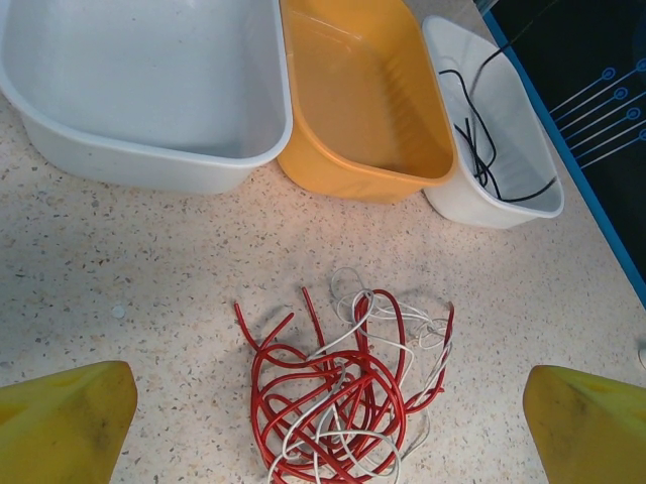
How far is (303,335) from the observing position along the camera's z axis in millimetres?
282

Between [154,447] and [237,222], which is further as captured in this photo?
[237,222]

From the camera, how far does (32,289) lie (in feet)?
0.701

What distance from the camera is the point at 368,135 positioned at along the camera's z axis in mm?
397

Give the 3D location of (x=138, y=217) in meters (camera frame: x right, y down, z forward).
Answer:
(-0.121, -0.016, 0.257)

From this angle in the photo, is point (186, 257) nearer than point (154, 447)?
No

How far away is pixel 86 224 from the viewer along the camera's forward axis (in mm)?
240

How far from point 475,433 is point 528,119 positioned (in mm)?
358

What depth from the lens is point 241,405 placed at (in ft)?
0.800

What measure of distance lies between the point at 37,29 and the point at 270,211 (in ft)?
0.619

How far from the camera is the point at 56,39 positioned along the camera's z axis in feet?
0.880

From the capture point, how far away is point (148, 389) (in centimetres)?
22.3

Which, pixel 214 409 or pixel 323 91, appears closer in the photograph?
pixel 214 409

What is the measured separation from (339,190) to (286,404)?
167 millimetres

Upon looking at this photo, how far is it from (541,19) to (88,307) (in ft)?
2.593

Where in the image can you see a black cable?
(471,132)

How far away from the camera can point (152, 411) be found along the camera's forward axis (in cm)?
21.9

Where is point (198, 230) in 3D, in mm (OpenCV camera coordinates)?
(-87, -8, 274)
